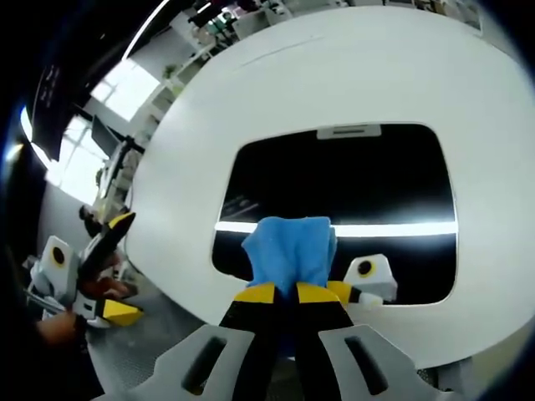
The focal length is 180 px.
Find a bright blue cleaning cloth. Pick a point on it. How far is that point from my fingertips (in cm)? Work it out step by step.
Where the fingertips would meet: at (291, 275), depth ≈ 12.8 cm
Bright blue cleaning cloth: at (288, 251), depth ≈ 11.2 cm
Forward = object depth - fingertip depth = 11.2 - 12.8 = -1.6 cm
Right of the fingertips ≈ -0.3 cm
Down from the fingertips ≈ -2.5 cm
Distance = sqrt(forward^2 + right^2 + down^2) = sqrt((-1.6)^2 + (-0.3)^2 + (-2.5)^2) = 3.0 cm
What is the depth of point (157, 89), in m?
3.10
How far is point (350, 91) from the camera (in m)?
0.18
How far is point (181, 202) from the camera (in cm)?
25.7
